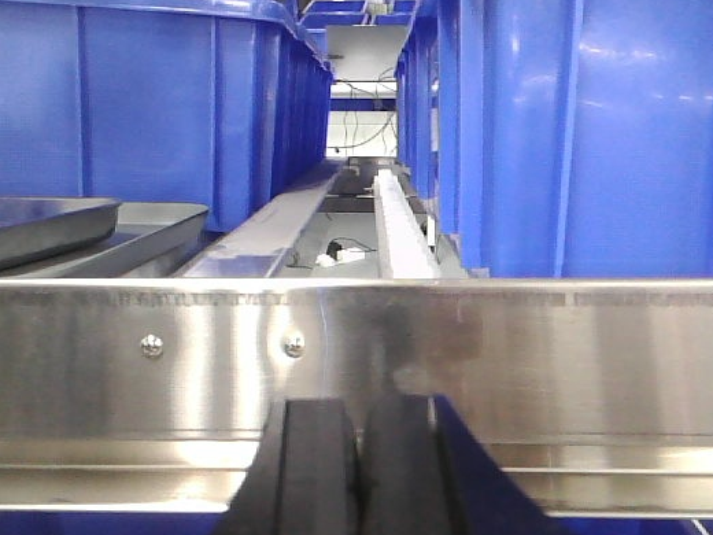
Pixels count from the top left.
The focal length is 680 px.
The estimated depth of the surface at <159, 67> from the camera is 50 centimeters.
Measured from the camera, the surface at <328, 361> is 26 centimeters away.
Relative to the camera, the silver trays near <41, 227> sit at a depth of 34 centimeters.
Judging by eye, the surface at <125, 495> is 27 centimeters from the camera.
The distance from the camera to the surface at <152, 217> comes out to 49 centimeters.
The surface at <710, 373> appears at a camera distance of 26 centimeters.
